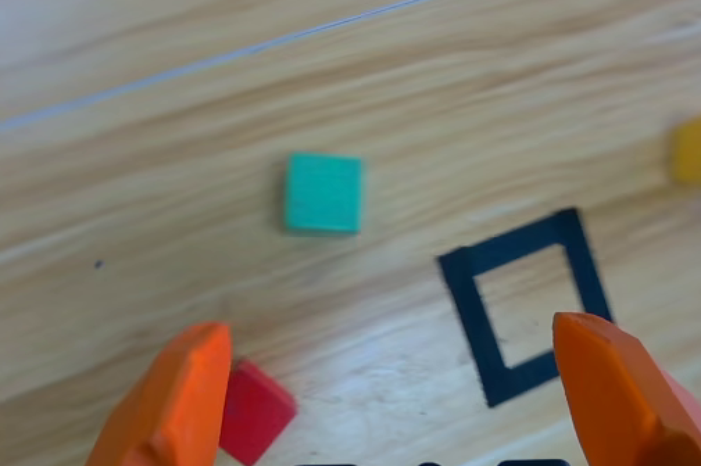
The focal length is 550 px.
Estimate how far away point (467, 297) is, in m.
0.346
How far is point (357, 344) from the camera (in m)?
0.335
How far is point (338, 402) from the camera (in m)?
0.334
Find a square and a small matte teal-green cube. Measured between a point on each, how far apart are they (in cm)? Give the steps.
Square: pixel (560, 228), depth ≈ 35.5 cm
Small matte teal-green cube: pixel (325, 185), depth ≈ 28.9 cm
Gap in the image plane ≈ 14.9 cm
Depth gap = 35.5 - 28.9 = 6.6 cm
Total distance = √(gap in the image plane² + depth gap²) = √(14.9² + 6.6²) = 16.3 cm
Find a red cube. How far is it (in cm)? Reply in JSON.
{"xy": [260, 408], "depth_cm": 28.5}
